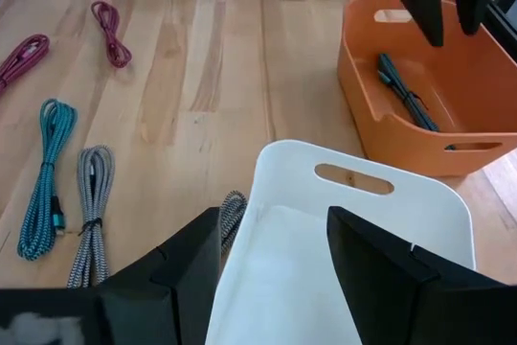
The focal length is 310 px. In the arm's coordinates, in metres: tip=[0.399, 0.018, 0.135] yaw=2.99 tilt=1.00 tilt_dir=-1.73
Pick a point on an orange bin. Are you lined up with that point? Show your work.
Orange bin: pixel (490, 110)
Going straight down, the gripper lands at: (265, 315)
Offset right in the image ~ 0.228 m
Offset up in the image ~ 0.185 m
Image right, in the arm's axes = (cos(yaw), sin(yaw)) = (cos(2.99), sin(2.99)) = (-0.989, 0.151)
Image up, in the arm's axes = (-sin(yaw), cos(yaw)) = (-0.151, -0.989)
Move = offset right * image right + offset up * image up = 0.228 * (-0.989, 0.151) + 0.185 * (-0.151, -0.989) = (-0.253, -0.149) m
Target = tip + move = (0.399, 0.018) + (-0.253, -0.149) = (0.146, -0.131) m
Distance to move = sqrt((-0.253)**2 + (-0.149)**2) = 0.294 m
Lined up (within 0.02 m)? 0.294 >= 0.02, so no
